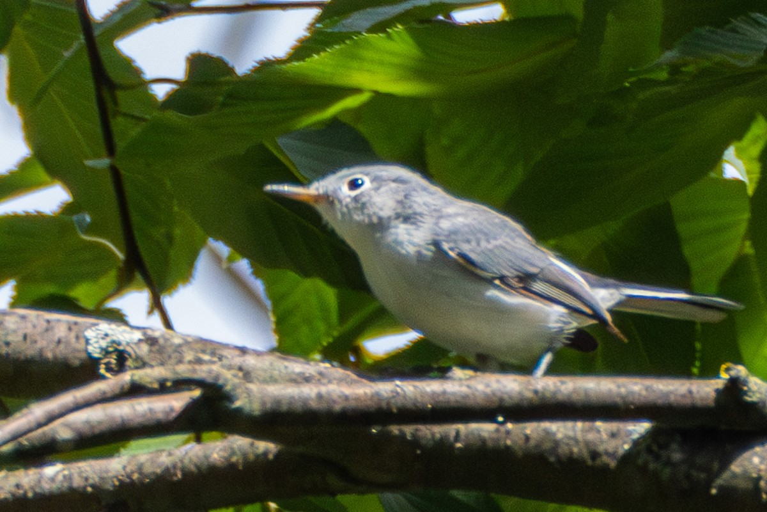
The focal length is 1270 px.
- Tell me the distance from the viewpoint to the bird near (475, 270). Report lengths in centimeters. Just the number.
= 29.1
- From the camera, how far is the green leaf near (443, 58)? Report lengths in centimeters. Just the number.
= 25.9
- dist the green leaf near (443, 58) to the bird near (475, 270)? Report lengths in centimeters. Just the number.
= 5.5
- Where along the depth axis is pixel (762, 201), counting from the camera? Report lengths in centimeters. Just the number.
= 26.3
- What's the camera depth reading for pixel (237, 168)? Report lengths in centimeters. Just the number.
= 30.0
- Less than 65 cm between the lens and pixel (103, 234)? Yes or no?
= yes
